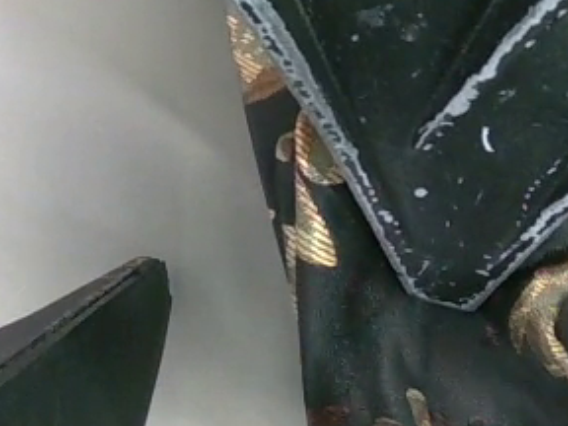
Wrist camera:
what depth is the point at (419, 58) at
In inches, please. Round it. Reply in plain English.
The depth of the point at (419, 58) is 3 inches.
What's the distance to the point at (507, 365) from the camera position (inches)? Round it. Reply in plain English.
The camera is separated from the point at (507, 365) by 5 inches.
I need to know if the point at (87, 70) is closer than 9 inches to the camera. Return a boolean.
True
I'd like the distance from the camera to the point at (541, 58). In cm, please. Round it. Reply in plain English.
The camera is separated from the point at (541, 58) by 8 centimeters.
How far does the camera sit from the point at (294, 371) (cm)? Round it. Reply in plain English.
The camera sees the point at (294, 371) at a depth of 16 centimeters.
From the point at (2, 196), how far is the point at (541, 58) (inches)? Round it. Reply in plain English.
The distance separating the point at (2, 196) and the point at (541, 58) is roughly 5 inches.
